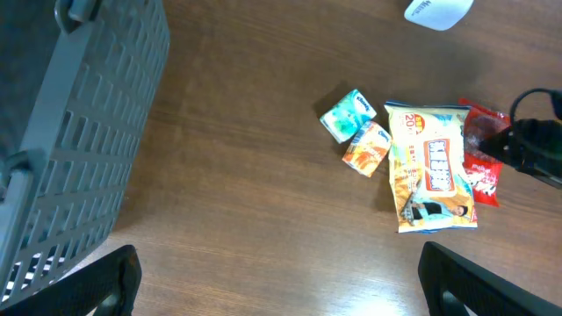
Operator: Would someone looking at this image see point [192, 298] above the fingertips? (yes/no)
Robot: No.
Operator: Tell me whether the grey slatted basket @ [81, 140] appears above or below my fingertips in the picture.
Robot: Above.
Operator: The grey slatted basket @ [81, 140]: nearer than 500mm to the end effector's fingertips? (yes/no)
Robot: Yes.
